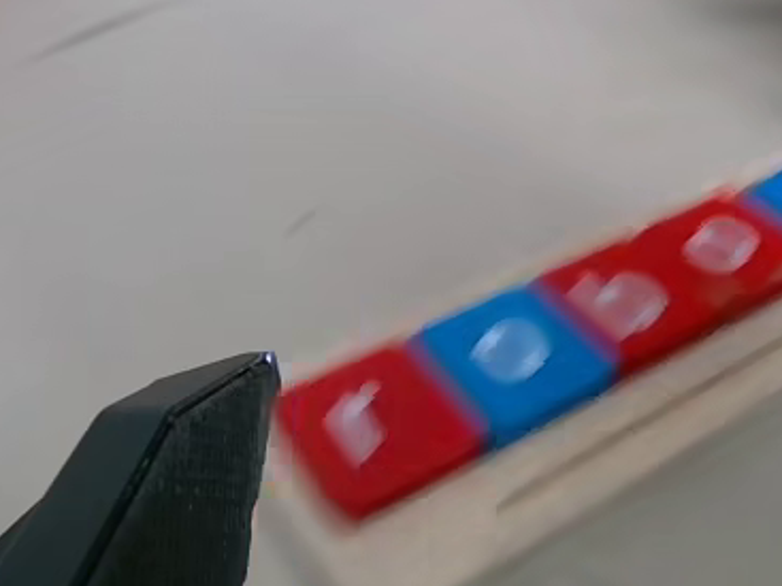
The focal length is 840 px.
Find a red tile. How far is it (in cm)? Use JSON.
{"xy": [376, 429], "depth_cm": 15.5}
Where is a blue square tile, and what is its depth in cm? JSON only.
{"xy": [512, 350], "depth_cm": 17.1}
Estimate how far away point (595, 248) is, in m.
0.216
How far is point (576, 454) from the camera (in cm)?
15.9
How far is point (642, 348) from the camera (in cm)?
17.4
